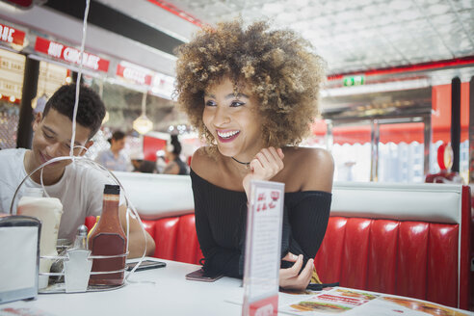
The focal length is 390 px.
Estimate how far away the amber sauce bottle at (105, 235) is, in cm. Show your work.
Edges: (107, 184), (107, 286)
Actual span ≈ 26.4 cm
Span in the image = 286 − 184 = 102 px
Depth = focal length × actual span ÷ span in the image = 390 × 26.4 ÷ 102 = 100.9 cm
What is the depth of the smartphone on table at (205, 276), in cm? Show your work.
Edges: (187, 273), (222, 277)
Actual span ≈ 10.3 cm
Span in the image = √((222 − 187)² + (277 − 273)²) = 35 px
Depth = focal length × actual span ÷ span in the image = 390 × 10.3 ÷ 35 = 114.8 cm
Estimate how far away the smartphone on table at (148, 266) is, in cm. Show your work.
Edges: (126, 268), (165, 263)
Actual span ≈ 13.5 cm
Span in the image = √((165 − 126)² + (268 − 263)²) = 39 px
Depth = focal length × actual span ÷ span in the image = 390 × 13.5 ÷ 39 = 135.0 cm
